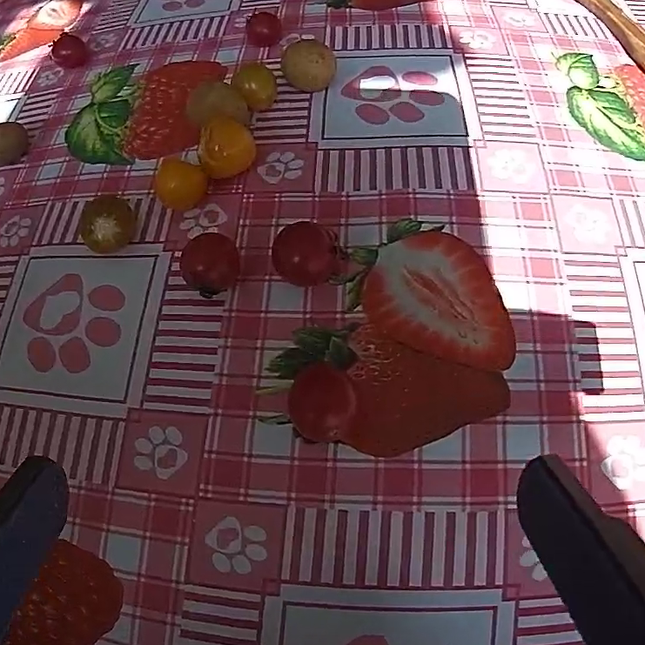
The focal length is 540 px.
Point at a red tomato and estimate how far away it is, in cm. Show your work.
Pixel: (305, 251)
Edges: (272, 254), (337, 254)
Size in the image = 337 - 272 = 65 px
Real size ≈ 2.2 cm
Distance = focal length * real size / size in the image = 540 * 2.2 / 65 = 18.3 cm
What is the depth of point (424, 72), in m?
0.24
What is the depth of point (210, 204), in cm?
21.6
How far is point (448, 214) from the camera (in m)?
0.20
